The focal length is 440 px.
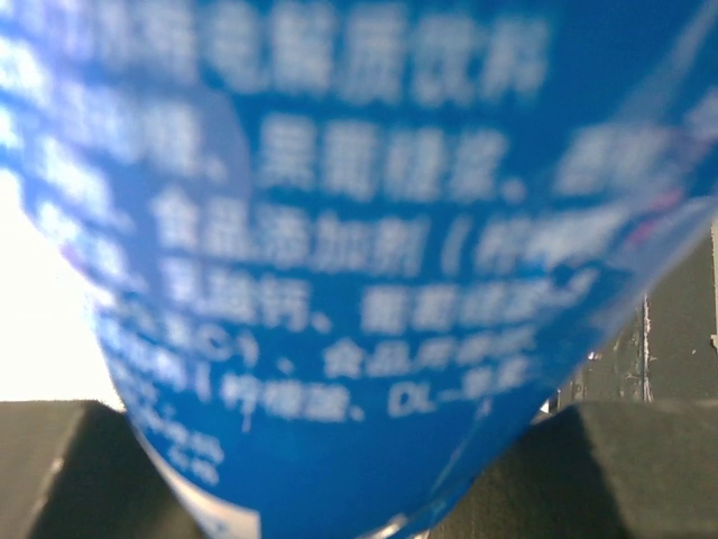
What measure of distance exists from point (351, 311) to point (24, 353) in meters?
0.32

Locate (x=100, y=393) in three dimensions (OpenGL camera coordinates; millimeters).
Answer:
(-159, -76, -278)

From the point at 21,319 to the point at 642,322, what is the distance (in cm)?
43.0

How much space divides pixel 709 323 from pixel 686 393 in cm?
5.7

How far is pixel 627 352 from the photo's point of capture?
315 mm

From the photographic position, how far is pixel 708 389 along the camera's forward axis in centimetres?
31.3

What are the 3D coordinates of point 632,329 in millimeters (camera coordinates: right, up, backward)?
(206, -41, -319)

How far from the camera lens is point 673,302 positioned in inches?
12.72

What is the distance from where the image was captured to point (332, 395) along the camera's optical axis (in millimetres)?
49

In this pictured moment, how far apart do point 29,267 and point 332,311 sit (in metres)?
0.32

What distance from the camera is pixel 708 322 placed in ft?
1.06

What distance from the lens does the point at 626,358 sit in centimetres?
31.4

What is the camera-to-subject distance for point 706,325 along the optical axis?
0.32 meters

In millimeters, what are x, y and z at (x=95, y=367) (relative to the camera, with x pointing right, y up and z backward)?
(-165, -61, -282)

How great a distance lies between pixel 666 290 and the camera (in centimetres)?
32.4

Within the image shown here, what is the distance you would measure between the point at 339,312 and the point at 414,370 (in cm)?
1.1

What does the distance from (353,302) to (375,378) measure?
0.033ft

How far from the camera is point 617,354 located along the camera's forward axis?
315mm
